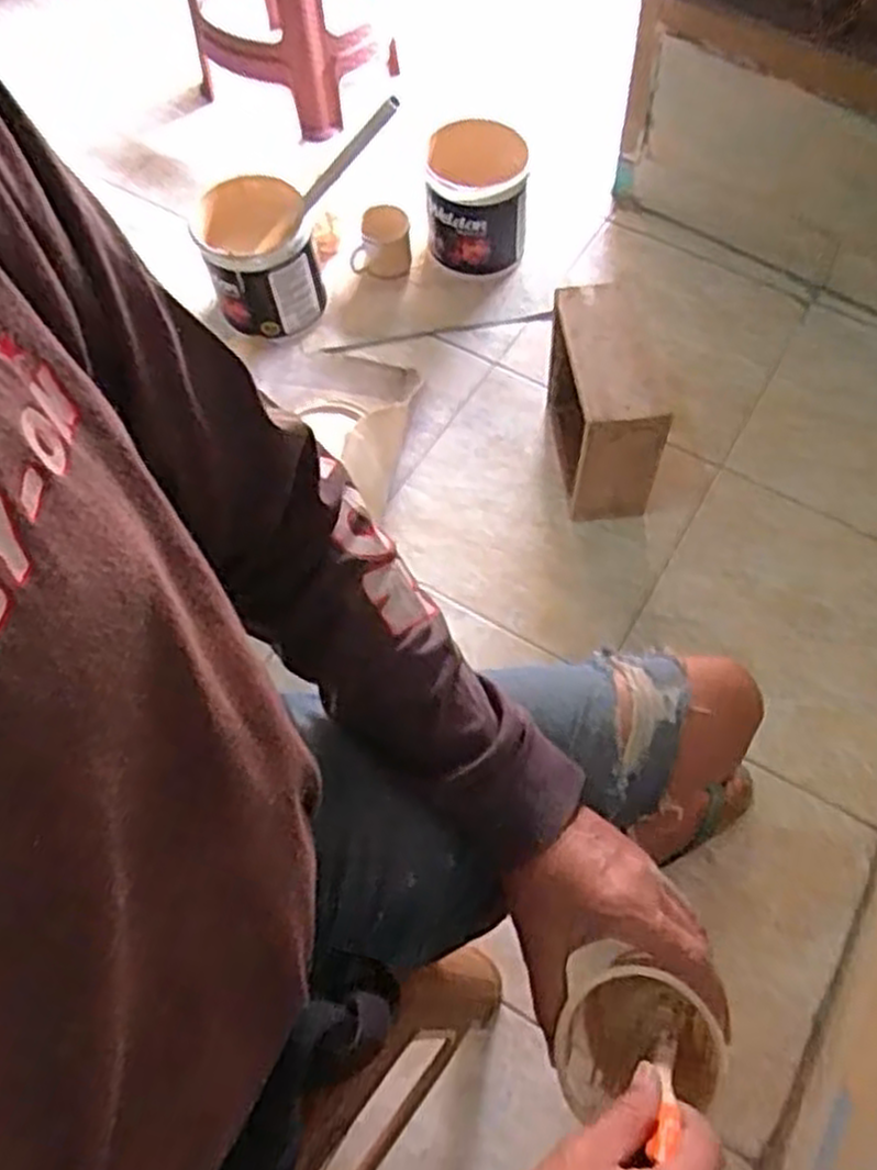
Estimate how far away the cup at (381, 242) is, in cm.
140.9
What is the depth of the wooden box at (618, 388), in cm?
119.6
